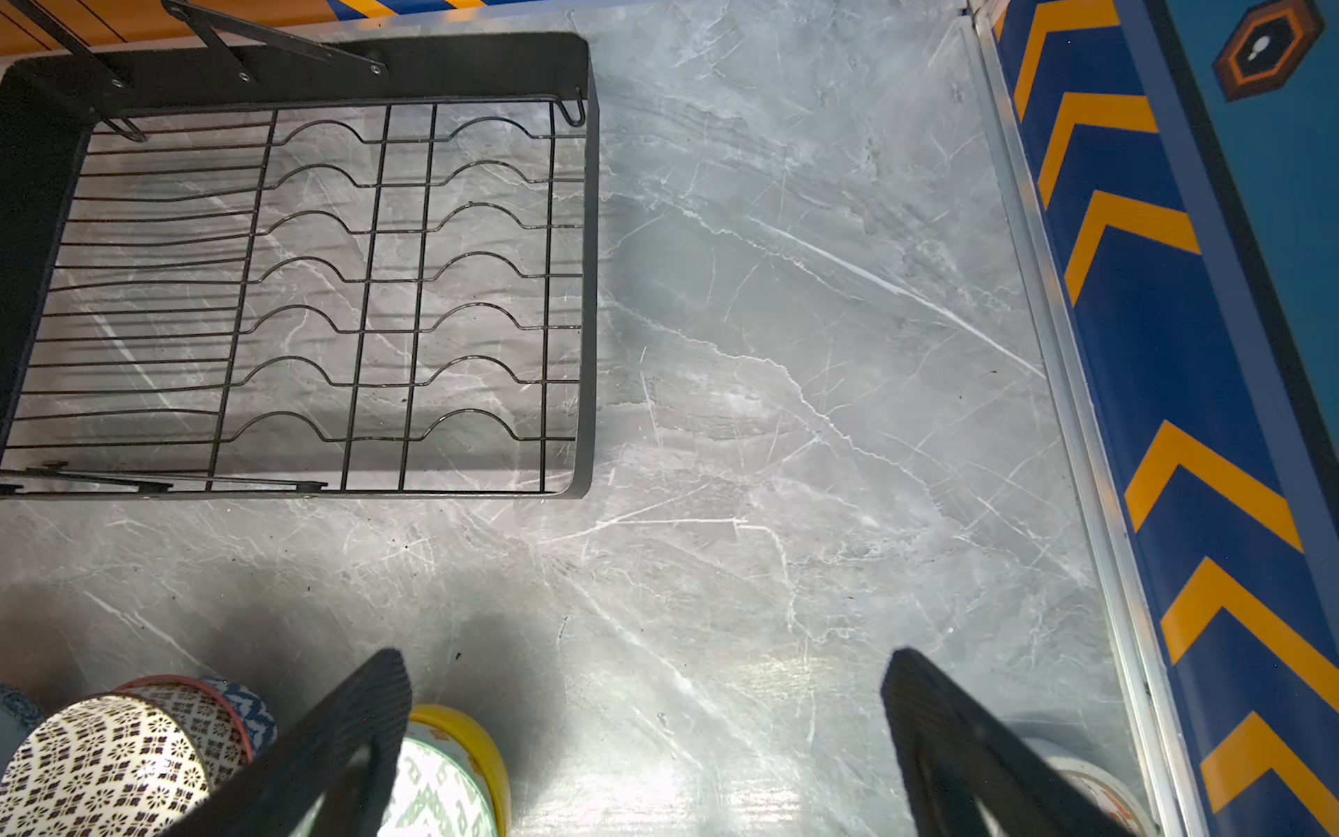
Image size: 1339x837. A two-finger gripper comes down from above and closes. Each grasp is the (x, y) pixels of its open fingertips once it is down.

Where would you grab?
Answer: [[568, 416], [615, 425]]

